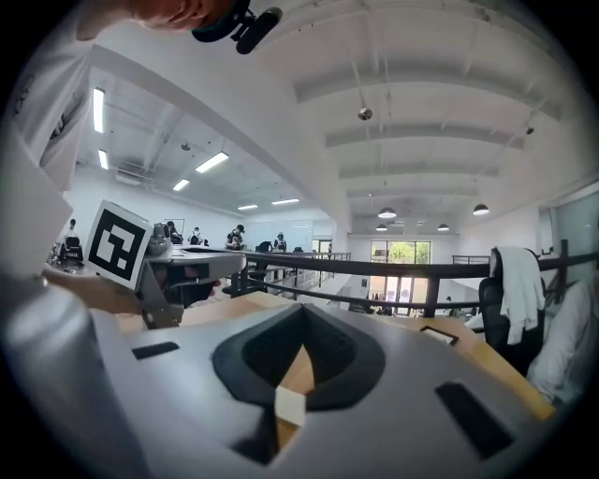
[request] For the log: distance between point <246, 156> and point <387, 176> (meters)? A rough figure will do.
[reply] 4.1
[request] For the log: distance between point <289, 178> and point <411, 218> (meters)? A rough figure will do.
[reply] 5.3
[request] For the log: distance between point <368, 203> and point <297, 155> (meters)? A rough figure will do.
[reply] 4.1
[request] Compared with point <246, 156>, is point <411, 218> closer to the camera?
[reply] no
